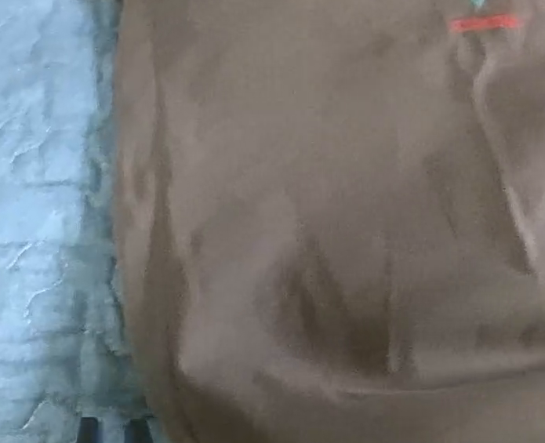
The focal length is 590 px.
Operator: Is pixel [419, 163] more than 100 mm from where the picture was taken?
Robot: Yes
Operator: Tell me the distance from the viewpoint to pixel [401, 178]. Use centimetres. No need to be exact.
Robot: 23 cm
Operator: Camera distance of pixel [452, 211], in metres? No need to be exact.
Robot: 0.23 m
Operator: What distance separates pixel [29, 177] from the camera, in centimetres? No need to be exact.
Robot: 22 cm
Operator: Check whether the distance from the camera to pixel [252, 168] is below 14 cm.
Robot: No
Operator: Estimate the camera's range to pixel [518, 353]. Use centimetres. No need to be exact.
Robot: 21 cm
